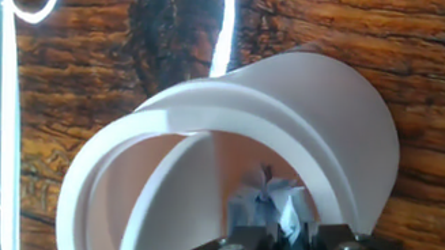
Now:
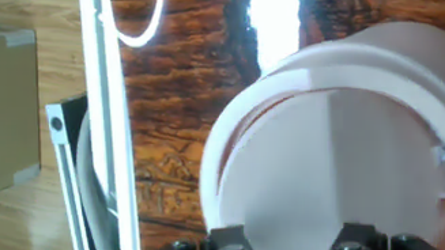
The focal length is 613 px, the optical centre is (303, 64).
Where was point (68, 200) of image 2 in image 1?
out of view
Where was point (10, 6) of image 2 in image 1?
out of view
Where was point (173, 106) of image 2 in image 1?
[67, 103]
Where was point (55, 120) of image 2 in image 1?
out of view
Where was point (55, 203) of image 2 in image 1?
out of view
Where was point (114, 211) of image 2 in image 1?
out of view
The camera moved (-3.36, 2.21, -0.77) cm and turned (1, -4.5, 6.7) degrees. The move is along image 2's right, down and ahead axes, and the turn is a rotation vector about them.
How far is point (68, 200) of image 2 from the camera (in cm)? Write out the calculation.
Same point in image 1: out of view, so can't triangulate
Depth ≈ 61.1 cm
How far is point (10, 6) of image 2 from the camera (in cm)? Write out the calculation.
Same point in image 1: out of view, so can't triangulate
Depth ≈ 160.6 cm
